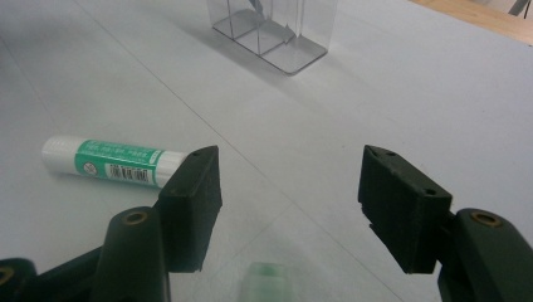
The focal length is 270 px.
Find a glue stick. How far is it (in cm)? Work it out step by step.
Pixel: (74, 155)
Edge pixels: (110, 179), (115, 143)
Size in the image = √((115 - 110)² + (179 - 143)²) = 36 px
Physical size ≈ 2.4 cm
Distance = focal length · physical size / size in the image = 270 · 2.4 / 36 = 18.0 cm
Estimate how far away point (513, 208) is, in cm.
17.4
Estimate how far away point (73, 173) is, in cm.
18.1
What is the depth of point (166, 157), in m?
0.171
